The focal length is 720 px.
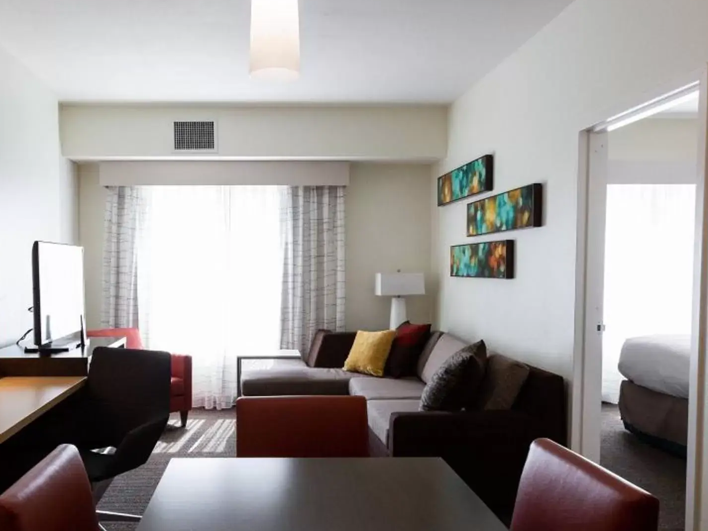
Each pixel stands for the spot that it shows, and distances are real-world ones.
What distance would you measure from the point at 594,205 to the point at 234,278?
3578 mm

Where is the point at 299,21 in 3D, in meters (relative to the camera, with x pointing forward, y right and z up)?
(3.56, -0.28, 1.18)

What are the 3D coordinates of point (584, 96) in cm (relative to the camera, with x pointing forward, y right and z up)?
(365, 109, 80)

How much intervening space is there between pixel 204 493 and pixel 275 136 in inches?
181

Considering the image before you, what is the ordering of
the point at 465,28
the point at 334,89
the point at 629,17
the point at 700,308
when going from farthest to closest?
1. the point at 334,89
2. the point at 465,28
3. the point at 629,17
4. the point at 700,308

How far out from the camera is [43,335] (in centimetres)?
383

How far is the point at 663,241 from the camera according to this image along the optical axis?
21.9 feet

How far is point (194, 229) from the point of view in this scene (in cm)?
639

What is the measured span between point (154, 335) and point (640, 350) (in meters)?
3.94

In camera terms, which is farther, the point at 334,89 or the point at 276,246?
the point at 276,246

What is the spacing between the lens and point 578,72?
12.2 feet

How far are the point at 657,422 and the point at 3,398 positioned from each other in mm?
3993

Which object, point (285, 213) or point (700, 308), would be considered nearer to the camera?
point (700, 308)

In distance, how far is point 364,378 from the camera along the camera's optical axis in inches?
213

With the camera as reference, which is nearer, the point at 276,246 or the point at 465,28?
the point at 465,28

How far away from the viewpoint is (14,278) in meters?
4.42

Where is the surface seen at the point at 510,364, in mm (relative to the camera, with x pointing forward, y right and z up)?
(3887, 811, -534)

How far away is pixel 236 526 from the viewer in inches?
57.6

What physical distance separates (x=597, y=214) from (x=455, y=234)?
7.31 ft

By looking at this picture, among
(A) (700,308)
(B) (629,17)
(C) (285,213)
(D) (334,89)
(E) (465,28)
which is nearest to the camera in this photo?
(A) (700,308)

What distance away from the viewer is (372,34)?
4.18 m

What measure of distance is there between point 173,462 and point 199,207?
4.71 meters

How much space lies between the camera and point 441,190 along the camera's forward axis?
6.30 meters
